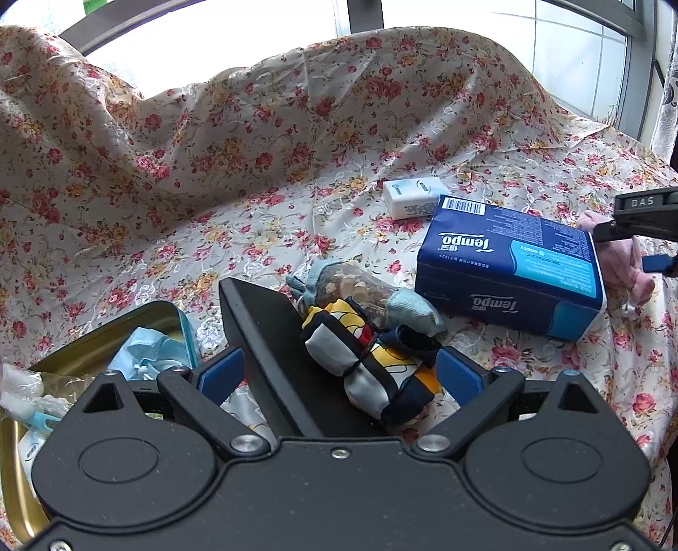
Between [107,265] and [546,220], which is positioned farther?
[107,265]

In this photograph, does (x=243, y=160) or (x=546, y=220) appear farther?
(x=243, y=160)

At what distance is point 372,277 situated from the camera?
224 mm

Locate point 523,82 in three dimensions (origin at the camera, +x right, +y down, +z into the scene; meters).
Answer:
(0.327, -0.350, 0.424)

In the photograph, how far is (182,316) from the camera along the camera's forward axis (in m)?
0.24

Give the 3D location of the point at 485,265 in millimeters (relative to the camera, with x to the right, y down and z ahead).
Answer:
(102, -7, 208)

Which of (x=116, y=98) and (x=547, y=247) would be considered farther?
(x=116, y=98)

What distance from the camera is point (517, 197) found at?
34.8 cm

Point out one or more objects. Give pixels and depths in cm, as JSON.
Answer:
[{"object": "blue Tempo tissue pack", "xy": [513, 276], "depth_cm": 20.0}, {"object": "small white tissue packet", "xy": [415, 196], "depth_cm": 32.8}, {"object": "black tray", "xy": [271, 334], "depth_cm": 19.5}, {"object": "floral cloth", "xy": [254, 148], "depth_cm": 40.1}, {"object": "gold tin", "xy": [85, 339], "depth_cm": 23.3}]

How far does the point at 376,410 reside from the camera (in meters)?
0.17

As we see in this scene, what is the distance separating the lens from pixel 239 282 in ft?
0.75

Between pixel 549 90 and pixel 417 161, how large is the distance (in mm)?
1217

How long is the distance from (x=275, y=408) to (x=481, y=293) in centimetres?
16.4

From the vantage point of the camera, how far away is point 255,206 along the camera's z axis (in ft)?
1.30

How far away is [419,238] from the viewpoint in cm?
32.0

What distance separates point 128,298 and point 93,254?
111 millimetres

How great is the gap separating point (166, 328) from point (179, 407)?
228 mm

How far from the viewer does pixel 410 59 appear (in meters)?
0.38
